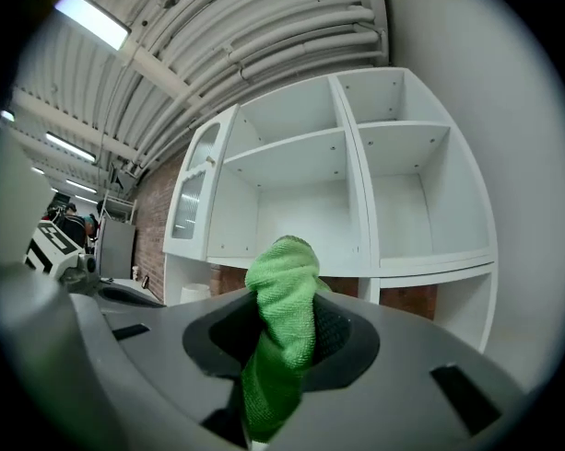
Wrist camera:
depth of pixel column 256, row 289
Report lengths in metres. It's roughly 0.094 metres from the lens.
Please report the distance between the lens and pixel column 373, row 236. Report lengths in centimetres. It's 21.7 centimetres away.
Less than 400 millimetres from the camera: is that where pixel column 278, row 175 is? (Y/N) N
